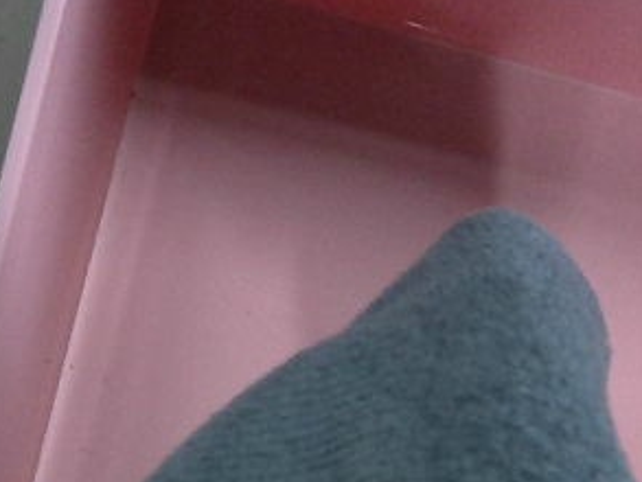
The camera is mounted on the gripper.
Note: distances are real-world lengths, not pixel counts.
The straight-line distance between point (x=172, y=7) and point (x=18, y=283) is 12 centimeters.
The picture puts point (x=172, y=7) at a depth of 32 centimeters.
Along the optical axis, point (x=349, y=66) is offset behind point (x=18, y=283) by 9 centimeters.
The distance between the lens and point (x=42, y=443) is 32 centimeters.
